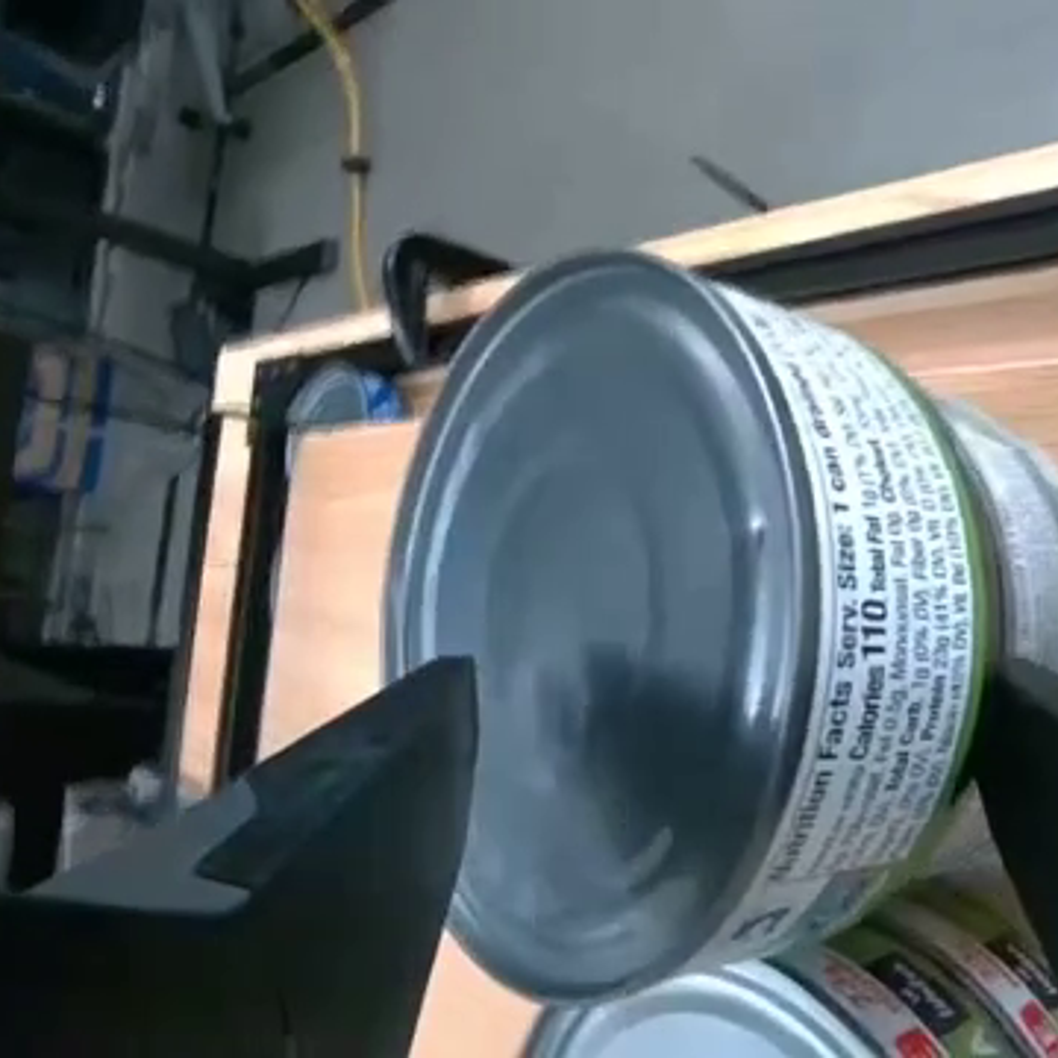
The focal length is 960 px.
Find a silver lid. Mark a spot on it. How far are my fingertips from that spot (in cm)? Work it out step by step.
Where the fingertips would meet: at (737, 694), depth ~ 10.9 cm
Silver lid: at (603, 542), depth ~ 10.8 cm
Forward = object depth - fingertip depth = 10.8 - 10.9 = -0.1 cm
Right of the fingertips ~ -1.5 cm
Down from the fingertips ~ -1.7 cm
Straight-line distance = sqrt(forward**2 + right**2 + down**2) = sqrt((-0.1)**2 + (-1.5)**2 + (-1.7)**2) = 2.3 cm
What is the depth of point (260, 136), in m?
2.48
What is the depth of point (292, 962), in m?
0.06
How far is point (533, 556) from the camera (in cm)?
11.6
